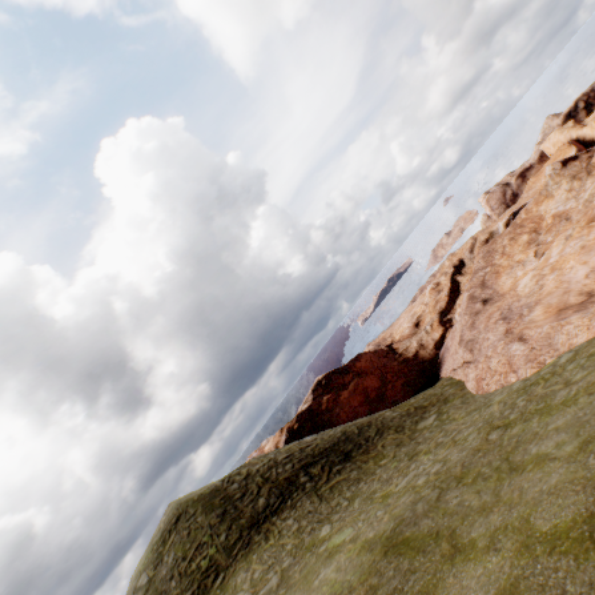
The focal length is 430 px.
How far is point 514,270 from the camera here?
36182 mm

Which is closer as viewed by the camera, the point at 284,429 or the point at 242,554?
the point at 242,554

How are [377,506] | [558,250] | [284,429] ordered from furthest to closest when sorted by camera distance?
[284,429] → [558,250] → [377,506]

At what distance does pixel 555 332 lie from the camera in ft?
63.3

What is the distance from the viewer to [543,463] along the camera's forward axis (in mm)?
10968

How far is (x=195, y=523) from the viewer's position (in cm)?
2727

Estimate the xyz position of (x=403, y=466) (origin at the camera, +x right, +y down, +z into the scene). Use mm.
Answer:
(5439, 8438, 20989)

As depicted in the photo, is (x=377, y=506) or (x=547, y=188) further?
(x=547, y=188)

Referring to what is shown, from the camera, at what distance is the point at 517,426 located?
15.0m

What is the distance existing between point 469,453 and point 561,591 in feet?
31.3

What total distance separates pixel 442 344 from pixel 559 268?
2481 cm

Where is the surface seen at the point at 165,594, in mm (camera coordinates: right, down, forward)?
(-6783, 15821, 24266)

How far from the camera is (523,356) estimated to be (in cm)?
2054

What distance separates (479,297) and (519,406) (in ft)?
75.6

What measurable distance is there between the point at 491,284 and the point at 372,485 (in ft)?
79.2

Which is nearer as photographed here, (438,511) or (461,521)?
(461,521)

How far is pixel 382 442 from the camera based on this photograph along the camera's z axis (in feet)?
85.7

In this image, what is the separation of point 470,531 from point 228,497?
20295 millimetres

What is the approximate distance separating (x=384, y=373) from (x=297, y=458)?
19.8 m

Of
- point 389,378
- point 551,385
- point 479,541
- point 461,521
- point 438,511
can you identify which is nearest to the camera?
point 479,541

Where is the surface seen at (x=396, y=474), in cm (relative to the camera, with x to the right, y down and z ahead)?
(497, 870, 2073)

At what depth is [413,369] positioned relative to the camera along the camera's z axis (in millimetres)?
46068

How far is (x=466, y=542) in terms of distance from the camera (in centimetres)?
1072
